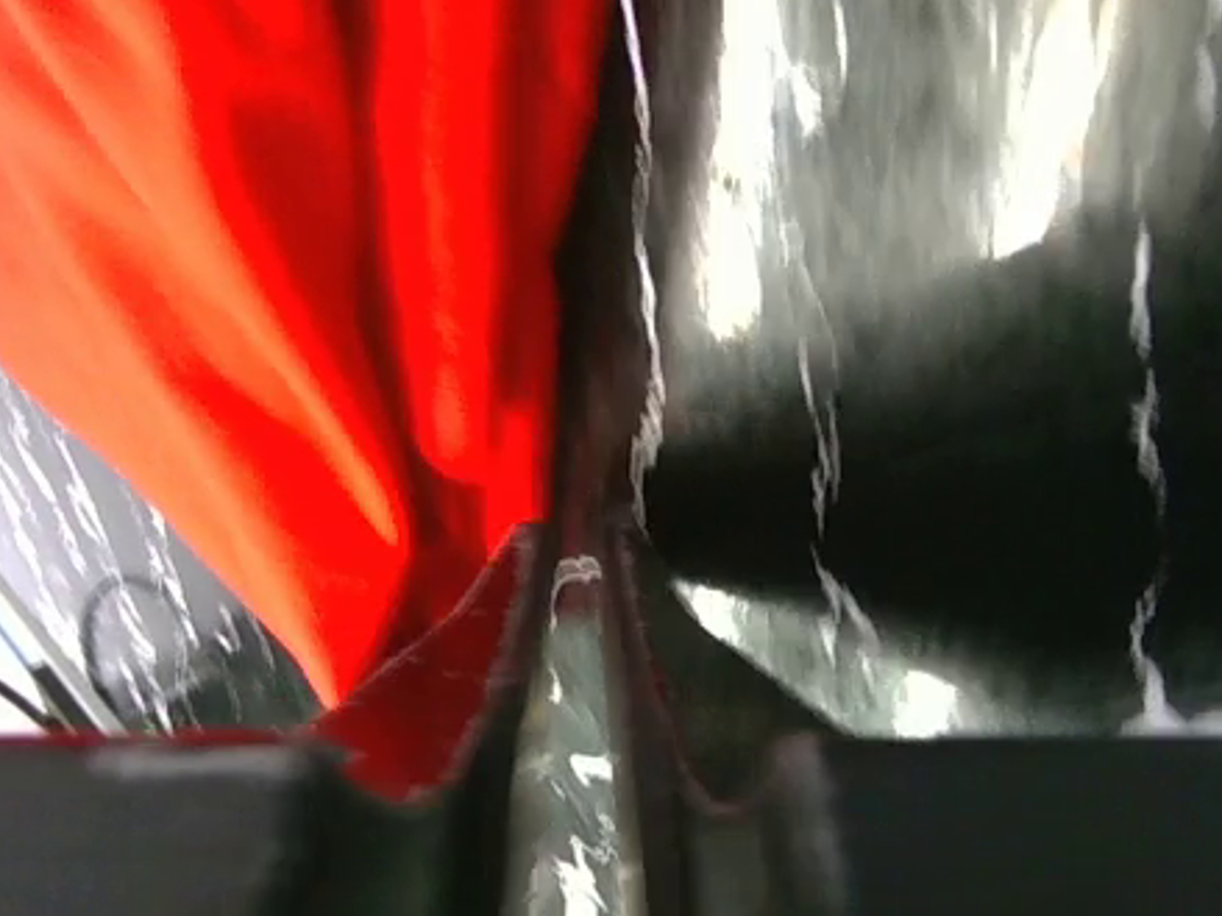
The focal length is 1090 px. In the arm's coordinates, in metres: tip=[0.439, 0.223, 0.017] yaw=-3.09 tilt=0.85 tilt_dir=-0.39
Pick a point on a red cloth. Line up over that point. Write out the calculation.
Red cloth: pixel (215, 15)
Where the gripper would land: (612, 520)
Gap right in the image ~ -0.026 m
Gap up in the image ~ 0.069 m
Image right, in the arm's axes = (cos(yaw), sin(yaw)) = (cos(-3.09), sin(-3.09)) = (-0.999, -0.052)
Image up, in the arm's axes = (-sin(yaw), cos(yaw)) = (0.052, -0.999)
Move = gap right * image right + gap up * image up = -0.026 * (-0.999, -0.052) + 0.069 * (0.052, -0.999) = (0.030, -0.068) m
Goal = tip + move = (0.439, 0.223) + (0.030, -0.068) = (0.469, 0.155) m
Distance to move = sqrt(0.030**2 + (-0.068)**2) = 0.074 m
Lined up already (within 0.02 m)? 0.074 >= 0.02, so no
